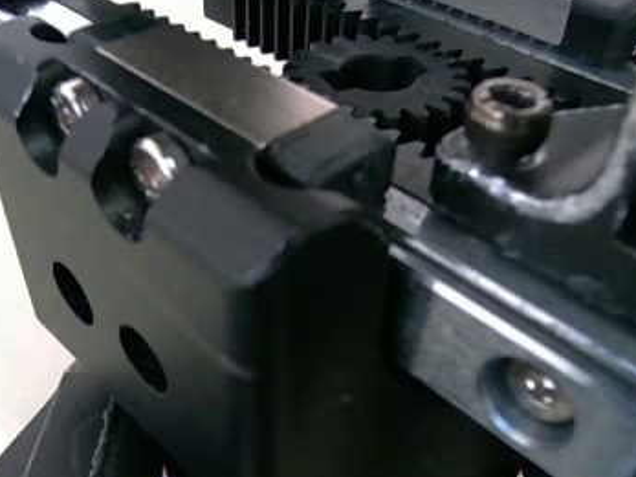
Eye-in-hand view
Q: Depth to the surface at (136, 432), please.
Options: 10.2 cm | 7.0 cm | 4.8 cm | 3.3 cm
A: 7.0 cm
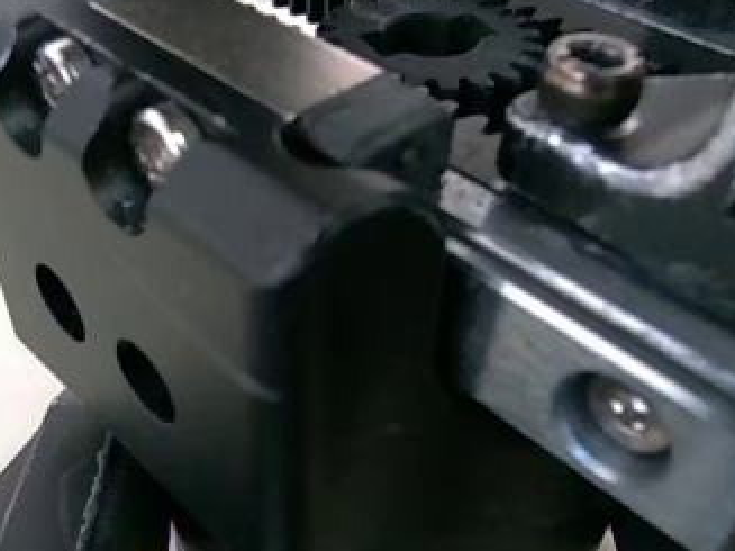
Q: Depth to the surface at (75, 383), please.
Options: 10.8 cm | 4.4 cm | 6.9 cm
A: 6.9 cm
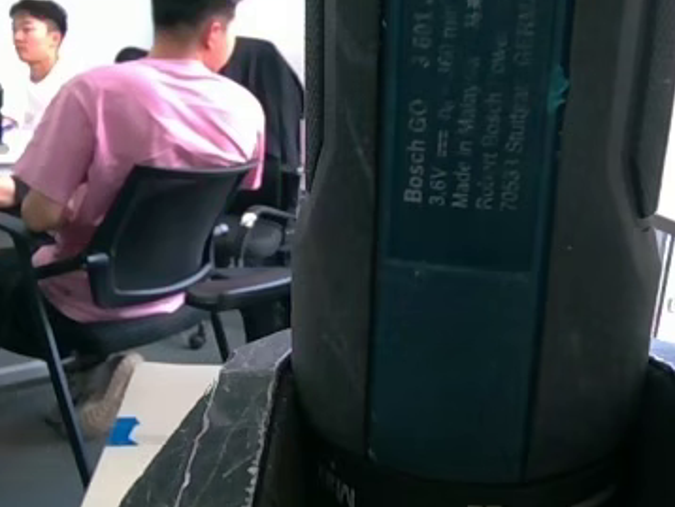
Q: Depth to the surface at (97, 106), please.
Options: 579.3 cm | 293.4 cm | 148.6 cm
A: 148.6 cm
